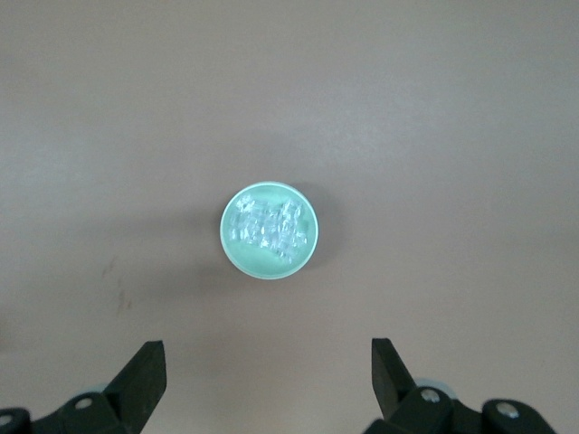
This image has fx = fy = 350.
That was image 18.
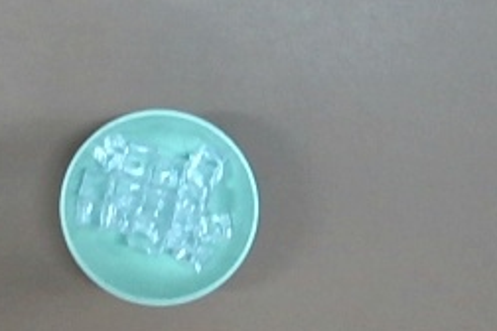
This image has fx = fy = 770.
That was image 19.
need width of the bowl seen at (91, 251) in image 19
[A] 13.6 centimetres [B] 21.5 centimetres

[A]

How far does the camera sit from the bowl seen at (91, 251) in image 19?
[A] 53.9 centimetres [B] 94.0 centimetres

[A]

